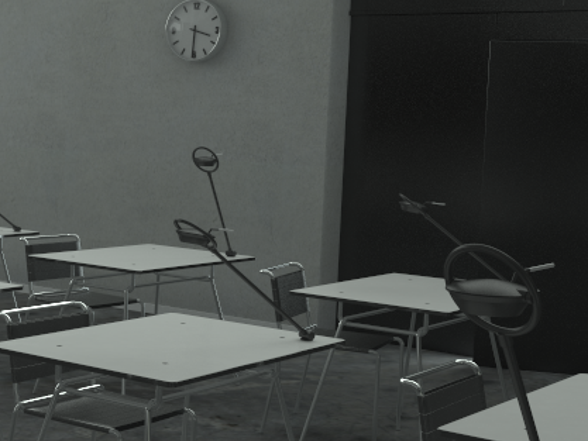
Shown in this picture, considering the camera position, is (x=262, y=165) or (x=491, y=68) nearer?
(x=491, y=68)

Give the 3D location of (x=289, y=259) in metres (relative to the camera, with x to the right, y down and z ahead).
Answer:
(-0.03, 0.24, 7.73)

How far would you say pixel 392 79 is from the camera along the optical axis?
7.52 meters

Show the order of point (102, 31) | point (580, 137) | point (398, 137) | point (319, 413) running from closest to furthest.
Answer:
1. point (319, 413)
2. point (580, 137)
3. point (398, 137)
4. point (102, 31)

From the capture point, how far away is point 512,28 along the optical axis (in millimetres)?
7112

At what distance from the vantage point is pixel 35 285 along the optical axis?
29.2ft

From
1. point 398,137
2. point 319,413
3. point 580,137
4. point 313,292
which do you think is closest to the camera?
point 313,292

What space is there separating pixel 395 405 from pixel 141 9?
3.52 metres

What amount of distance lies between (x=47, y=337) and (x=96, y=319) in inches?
168

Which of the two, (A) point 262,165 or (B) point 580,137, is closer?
(B) point 580,137

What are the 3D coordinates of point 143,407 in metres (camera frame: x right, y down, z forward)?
(-0.42, 0.52, 3.50)

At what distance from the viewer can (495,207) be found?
699cm

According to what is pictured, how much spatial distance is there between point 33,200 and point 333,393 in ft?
11.5

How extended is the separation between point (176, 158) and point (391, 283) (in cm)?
305

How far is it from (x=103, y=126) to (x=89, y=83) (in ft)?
1.05

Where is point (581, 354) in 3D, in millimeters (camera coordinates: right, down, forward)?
(1549, 720, 6978)

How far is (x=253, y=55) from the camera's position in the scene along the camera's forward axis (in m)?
7.79

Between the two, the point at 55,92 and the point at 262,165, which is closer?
the point at 262,165

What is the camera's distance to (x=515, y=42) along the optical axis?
6.90 metres

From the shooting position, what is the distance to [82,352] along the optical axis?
3.58 metres

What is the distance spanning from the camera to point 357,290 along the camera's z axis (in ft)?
16.9

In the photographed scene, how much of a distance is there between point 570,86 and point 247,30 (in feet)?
6.78

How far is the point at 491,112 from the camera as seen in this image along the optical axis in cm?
695
